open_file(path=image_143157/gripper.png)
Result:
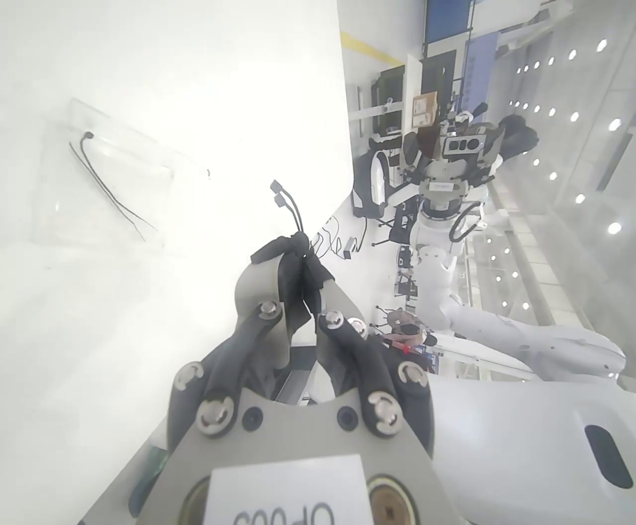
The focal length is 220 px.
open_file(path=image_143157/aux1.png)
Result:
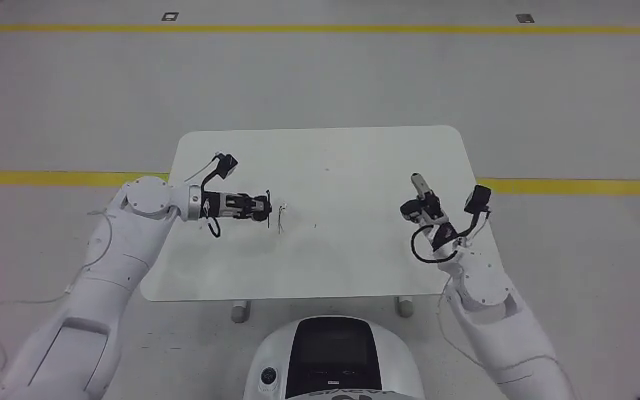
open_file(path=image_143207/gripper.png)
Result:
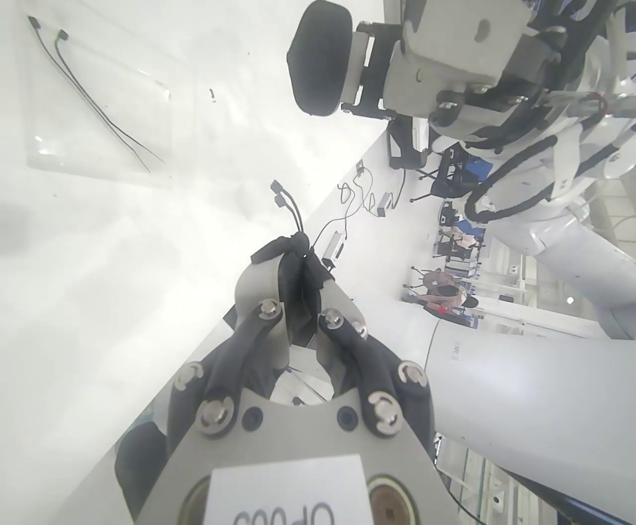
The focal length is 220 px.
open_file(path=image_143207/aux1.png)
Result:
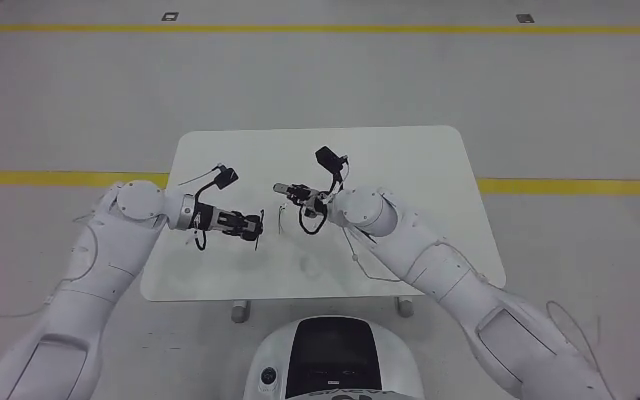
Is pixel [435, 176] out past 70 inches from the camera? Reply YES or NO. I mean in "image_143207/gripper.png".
YES
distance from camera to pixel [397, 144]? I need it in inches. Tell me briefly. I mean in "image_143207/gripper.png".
The depth at pixel [397, 144] is 87.4 inches.
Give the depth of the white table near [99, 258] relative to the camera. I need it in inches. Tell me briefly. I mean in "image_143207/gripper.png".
The white table near [99, 258] sits 7.4 inches from the camera.
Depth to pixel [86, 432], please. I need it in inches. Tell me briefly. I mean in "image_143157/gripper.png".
The picture puts pixel [86, 432] at a depth of 7.6 inches.
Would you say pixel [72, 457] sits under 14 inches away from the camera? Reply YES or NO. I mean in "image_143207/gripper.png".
YES
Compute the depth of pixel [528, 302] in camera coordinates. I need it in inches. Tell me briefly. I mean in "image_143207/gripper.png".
Pixel [528, 302] sits 183.3 inches from the camera.
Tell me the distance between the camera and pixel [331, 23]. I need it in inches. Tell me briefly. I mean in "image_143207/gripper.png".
The camera is separated from pixel [331, 23] by 4.3 inches.
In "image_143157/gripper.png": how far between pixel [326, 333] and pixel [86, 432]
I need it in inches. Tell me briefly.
Straight-line distance, pixel [326, 333] to pixel [86, 432]: 10.1 inches.
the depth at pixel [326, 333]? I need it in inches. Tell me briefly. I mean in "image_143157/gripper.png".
Pixel [326, 333] is at a depth of 3.4 inches.
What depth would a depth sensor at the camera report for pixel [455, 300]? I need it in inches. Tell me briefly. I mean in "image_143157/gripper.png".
The picture puts pixel [455, 300] at a depth of 22.3 inches.
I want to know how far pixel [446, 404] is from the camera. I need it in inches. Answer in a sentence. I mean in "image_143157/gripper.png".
From where the picture was taken, pixel [446, 404] is about 16.1 inches away.
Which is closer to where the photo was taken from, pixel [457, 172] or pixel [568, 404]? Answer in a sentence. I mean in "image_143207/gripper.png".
Of pixel [457, 172] and pixel [568, 404], nearest the camera position is pixel [568, 404].
